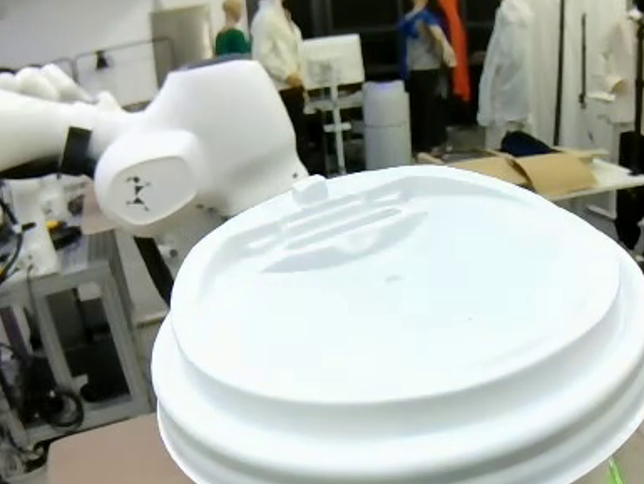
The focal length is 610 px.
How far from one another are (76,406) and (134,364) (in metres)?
0.39

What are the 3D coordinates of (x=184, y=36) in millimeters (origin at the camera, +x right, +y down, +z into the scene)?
(-1456, -2139, 6014)

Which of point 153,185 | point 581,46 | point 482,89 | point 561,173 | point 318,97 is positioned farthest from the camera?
point 318,97

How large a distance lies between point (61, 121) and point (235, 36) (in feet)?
14.43

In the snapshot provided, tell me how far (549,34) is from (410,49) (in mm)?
1321

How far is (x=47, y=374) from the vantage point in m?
2.46

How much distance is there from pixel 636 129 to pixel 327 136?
262.7 centimetres

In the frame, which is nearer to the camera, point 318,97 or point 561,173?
point 561,173

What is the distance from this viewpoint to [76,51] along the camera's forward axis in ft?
18.42

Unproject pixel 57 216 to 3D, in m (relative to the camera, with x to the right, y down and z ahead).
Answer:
(-1.254, -0.138, 2.709)

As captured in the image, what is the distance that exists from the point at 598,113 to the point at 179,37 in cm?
414.1

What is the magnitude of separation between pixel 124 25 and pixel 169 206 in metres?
6.05

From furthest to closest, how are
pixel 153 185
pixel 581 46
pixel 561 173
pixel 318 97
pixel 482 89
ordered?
pixel 318 97 > pixel 581 46 > pixel 482 89 > pixel 561 173 > pixel 153 185

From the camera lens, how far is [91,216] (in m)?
2.12

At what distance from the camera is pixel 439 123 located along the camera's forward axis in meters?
5.66

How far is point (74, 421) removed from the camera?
2364mm

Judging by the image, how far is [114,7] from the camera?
566.2 centimetres

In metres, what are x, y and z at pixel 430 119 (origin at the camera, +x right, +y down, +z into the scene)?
(1.014, -1.176, 5.680)

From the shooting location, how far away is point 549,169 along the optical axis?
1.88 meters

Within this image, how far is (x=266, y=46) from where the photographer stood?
13.721ft

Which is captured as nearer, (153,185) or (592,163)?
(153,185)

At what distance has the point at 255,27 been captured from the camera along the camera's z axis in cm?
421.6

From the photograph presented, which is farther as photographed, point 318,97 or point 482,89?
point 318,97
